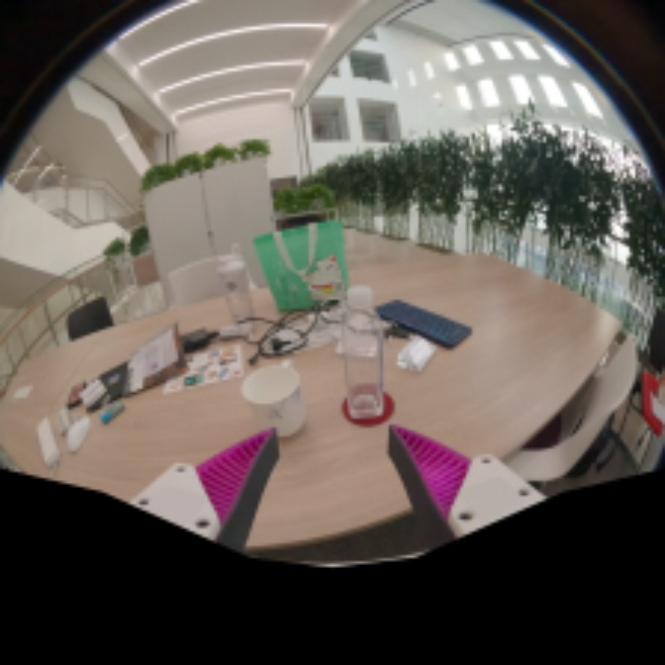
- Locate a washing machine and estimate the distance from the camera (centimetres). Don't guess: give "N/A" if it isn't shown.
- N/A
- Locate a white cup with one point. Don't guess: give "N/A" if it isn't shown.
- column 274, row 399
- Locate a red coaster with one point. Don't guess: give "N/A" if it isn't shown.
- column 369, row 423
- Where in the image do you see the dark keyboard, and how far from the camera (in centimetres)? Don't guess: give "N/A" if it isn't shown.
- column 423, row 325, 65 cm
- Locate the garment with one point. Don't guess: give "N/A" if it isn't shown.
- N/A
